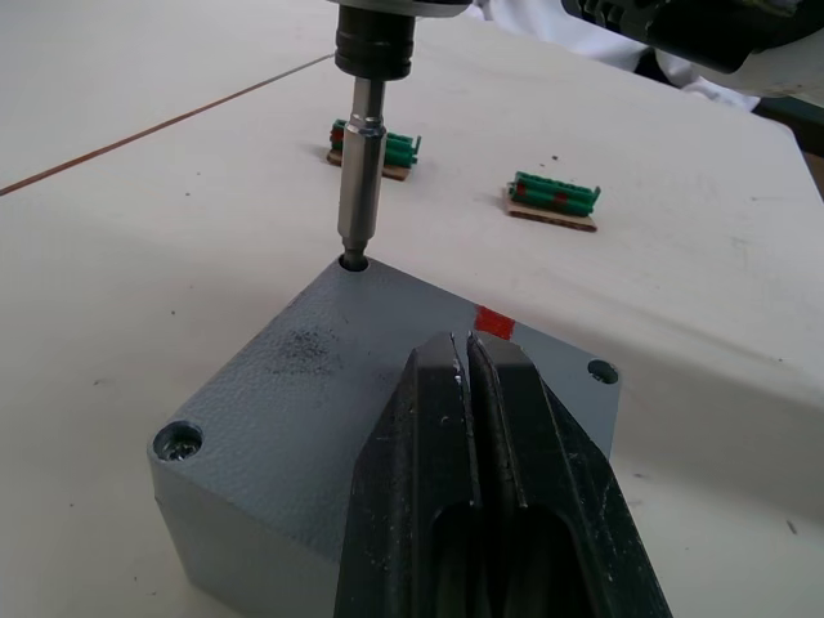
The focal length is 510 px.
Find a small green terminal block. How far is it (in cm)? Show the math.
Pixel: (536, 192)
Edge pixels: (507, 186), (593, 203)
Apparent size = √((593 − 507)² + (203 − 186)²) = 88 px
Physical size ≈ 4.9 cm
Distance = focal length × physical size ÷ apparent size = 510 × 4.9 ÷ 88 = 28.4 cm
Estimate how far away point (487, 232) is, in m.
0.257
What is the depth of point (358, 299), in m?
0.124
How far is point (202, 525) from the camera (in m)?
0.092
